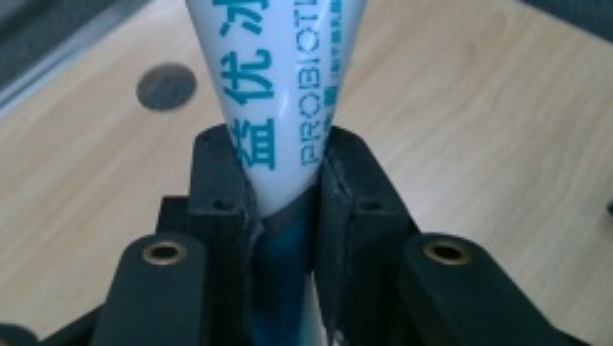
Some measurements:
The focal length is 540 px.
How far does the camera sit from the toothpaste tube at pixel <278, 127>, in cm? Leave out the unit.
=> 8.3
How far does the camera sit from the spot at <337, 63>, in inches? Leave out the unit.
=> 3.2
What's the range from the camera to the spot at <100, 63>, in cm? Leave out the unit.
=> 43.3
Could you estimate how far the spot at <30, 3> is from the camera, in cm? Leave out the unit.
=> 132.1
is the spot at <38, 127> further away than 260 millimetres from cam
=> yes
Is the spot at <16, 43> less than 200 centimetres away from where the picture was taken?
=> yes
